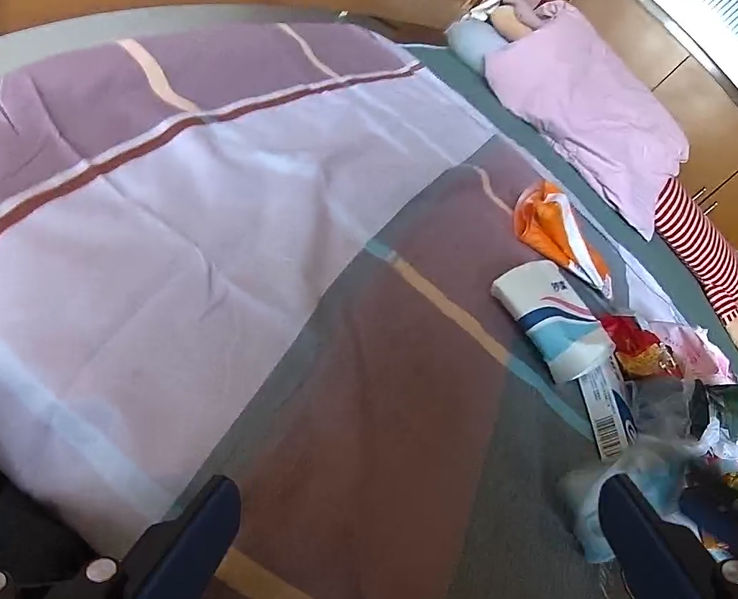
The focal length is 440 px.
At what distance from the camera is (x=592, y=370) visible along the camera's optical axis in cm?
30.2

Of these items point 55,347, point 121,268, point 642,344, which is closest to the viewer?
point 55,347

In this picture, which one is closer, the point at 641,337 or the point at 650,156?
the point at 641,337

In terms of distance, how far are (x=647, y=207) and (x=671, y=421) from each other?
0.677 m

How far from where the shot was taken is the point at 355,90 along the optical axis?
1.390ft

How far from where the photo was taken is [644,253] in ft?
2.295

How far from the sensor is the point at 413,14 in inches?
27.25

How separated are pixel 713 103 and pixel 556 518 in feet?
4.622

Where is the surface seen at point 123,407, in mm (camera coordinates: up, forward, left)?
(-37, 146, 94)

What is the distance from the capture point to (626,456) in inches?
8.05

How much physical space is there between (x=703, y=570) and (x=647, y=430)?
10.26 inches

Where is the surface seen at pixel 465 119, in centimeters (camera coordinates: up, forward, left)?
(24.5, 55.1, -12.2)

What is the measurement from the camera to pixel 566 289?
30.6 centimetres

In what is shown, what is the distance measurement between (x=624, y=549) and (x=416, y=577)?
10.9cm

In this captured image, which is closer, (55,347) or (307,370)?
(55,347)

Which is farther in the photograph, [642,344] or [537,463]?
[642,344]

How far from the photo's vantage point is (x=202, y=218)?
21.9cm

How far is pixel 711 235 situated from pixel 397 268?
3.459 feet

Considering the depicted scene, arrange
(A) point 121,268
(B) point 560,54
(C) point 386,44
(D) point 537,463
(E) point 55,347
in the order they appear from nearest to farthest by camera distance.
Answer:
(E) point 55,347 < (A) point 121,268 < (D) point 537,463 < (C) point 386,44 < (B) point 560,54

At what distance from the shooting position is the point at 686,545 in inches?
2.39

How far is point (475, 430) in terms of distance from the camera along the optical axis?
0.743 ft

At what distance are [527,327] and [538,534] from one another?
135 millimetres

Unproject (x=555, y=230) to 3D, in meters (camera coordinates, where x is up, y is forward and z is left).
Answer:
(0.069, 0.390, -0.175)
